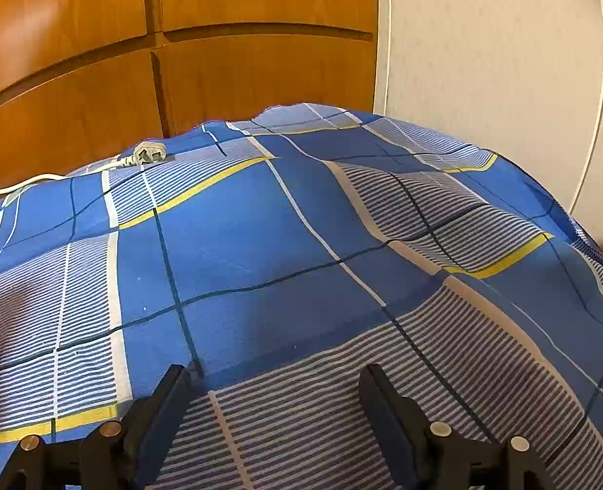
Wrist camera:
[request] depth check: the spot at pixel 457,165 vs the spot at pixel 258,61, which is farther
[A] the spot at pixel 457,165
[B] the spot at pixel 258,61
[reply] [B]
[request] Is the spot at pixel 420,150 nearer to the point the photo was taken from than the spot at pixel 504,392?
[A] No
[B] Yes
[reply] [A]
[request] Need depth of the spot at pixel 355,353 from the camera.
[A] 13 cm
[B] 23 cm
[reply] [A]
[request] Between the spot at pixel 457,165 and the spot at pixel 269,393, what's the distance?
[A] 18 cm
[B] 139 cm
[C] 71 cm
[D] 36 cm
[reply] [D]
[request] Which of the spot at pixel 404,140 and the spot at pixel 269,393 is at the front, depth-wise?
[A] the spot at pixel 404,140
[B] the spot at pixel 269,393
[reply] [B]
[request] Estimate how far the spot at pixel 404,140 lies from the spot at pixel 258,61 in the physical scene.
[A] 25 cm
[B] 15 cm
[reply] [A]
